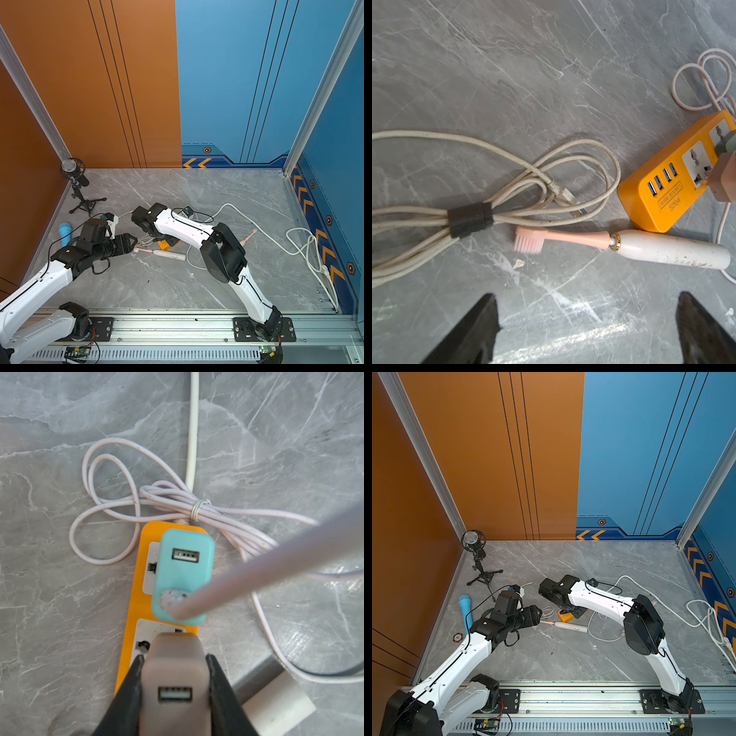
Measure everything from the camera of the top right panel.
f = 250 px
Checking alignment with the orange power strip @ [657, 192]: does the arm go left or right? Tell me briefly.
The orange power strip @ [657, 192]? right.
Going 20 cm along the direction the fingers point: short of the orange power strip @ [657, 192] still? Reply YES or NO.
NO
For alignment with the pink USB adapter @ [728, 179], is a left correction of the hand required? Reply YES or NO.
NO
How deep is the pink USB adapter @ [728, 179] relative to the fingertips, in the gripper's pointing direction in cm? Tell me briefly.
Still 12.8 cm.
